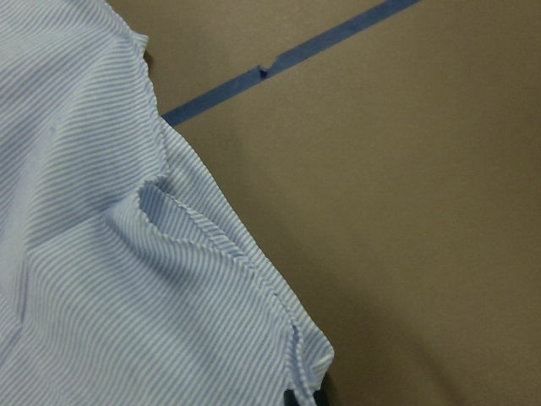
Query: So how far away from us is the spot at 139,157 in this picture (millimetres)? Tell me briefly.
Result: Seen from the camera, the spot at 139,157 lies at a depth of 201 mm.
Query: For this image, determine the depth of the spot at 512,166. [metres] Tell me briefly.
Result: The estimated depth of the spot at 512,166 from the camera is 0.196 m.
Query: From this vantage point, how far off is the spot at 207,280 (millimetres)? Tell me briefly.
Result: The camera sees the spot at 207,280 at a depth of 181 mm.
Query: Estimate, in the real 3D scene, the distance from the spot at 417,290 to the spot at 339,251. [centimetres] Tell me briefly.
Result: The straight-line distance between the spot at 417,290 and the spot at 339,251 is 4.1 cm.
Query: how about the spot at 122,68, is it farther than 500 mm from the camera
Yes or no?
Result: No
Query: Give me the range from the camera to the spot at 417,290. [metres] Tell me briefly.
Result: The distance from the camera to the spot at 417,290 is 0.186 m.
